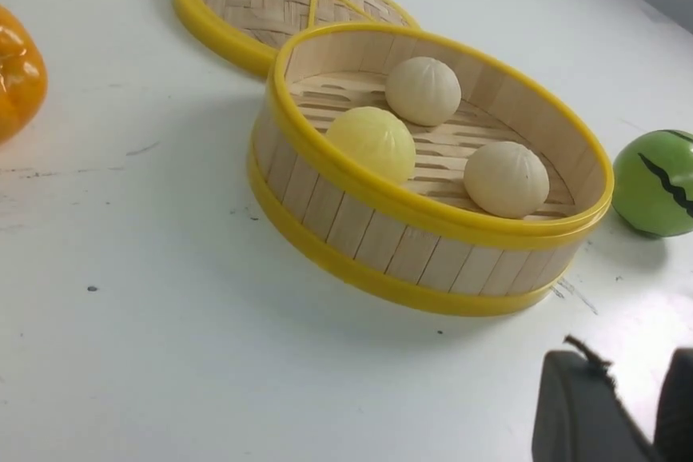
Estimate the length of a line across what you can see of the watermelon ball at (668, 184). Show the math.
True span ~ 7.3 cm
Endpoints: (667, 236), (670, 130)
Apparent span = sqrt((670 - 667)**2 + (236 - 130)**2) = 106 px
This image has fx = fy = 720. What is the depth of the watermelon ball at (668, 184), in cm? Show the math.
Depth = focal length * true span / apparent span = 720 * 7.3 / 106 = 49.6 cm
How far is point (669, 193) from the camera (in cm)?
48.6
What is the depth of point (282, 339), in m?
0.348
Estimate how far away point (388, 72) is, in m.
0.528
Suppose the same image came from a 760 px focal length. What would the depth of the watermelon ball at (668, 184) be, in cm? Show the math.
Depth = focal length * true span / apparent span = 760 * 7.3 / 106 = 52.3 cm
